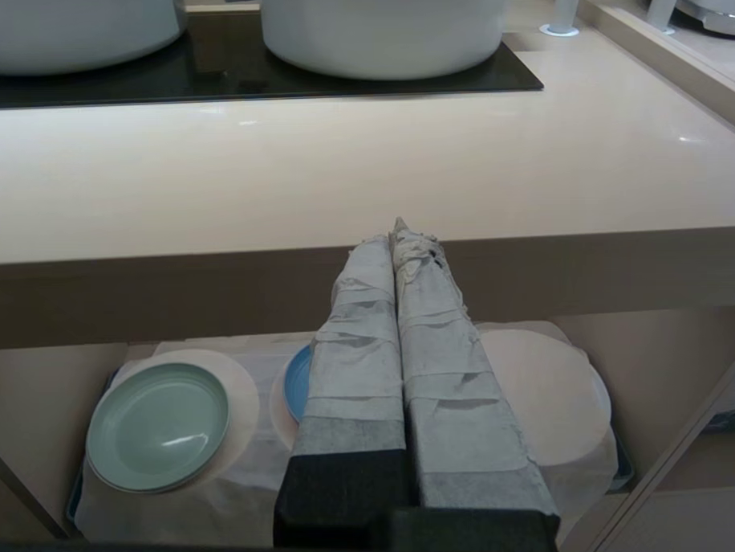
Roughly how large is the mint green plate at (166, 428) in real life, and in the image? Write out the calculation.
Physical size ~ 18.7 cm
Endpoints: (89, 428), (226, 428)
Apparent size = 226 - 89 = 137 px
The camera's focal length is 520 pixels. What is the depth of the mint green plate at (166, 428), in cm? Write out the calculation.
Depth = focal length * physical size / apparent size = 520 * 18.7 / 137 = 71.0 cm
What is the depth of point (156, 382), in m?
0.77
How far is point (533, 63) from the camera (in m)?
0.65
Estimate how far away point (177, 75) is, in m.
0.61
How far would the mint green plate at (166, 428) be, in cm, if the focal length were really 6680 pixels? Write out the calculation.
Depth = focal length * physical size / apparent size = 6680 * 18.7 / 137 = 911.8 cm
